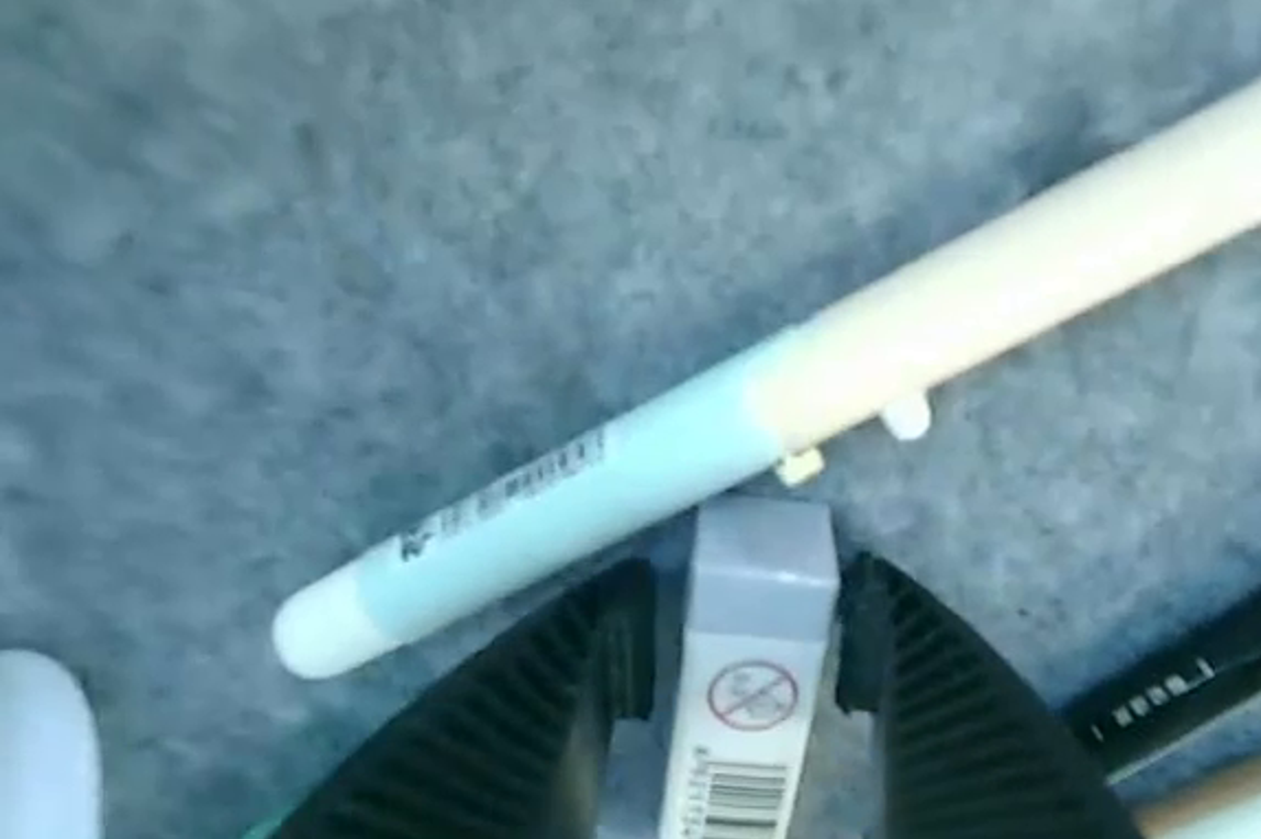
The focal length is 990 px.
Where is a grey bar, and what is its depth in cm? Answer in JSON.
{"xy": [743, 758], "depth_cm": 11.4}
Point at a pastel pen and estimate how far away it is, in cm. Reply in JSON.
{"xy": [877, 372], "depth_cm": 9.9}
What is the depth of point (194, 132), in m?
0.098
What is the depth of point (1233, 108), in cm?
9.1
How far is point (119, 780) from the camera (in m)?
0.135
